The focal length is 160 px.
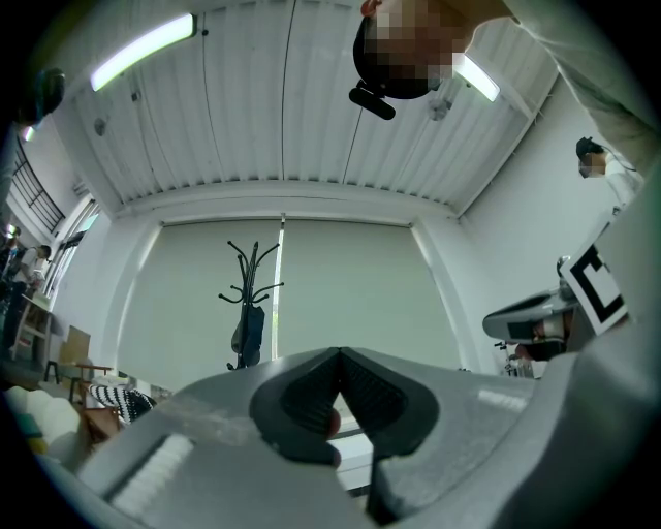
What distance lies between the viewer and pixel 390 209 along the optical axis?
1.892 m

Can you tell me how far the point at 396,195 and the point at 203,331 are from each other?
258.2 centimetres

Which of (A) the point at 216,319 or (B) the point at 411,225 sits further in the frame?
(B) the point at 411,225

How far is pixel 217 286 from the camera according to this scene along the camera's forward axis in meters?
1.216

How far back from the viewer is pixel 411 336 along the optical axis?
1.266 meters

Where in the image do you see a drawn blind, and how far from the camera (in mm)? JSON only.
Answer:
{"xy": [350, 300], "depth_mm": 1361}

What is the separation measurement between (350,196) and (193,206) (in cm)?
195.0

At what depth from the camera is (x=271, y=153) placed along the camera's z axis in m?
1.369

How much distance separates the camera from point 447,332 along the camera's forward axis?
1.333 m

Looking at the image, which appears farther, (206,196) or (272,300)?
(206,196)

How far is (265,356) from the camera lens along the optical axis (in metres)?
1.017

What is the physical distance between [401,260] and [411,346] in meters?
0.926

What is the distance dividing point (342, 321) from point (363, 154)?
1740 millimetres

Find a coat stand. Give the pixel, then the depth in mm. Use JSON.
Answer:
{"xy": [251, 300], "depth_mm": 722}

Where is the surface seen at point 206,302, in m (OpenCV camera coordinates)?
(-1.118, 0.294, 1.123)

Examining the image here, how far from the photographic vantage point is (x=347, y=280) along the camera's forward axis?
4.781 ft

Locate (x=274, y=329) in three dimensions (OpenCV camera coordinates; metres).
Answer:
(-0.468, 0.476, 1.135)

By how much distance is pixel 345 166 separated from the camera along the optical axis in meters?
1.602
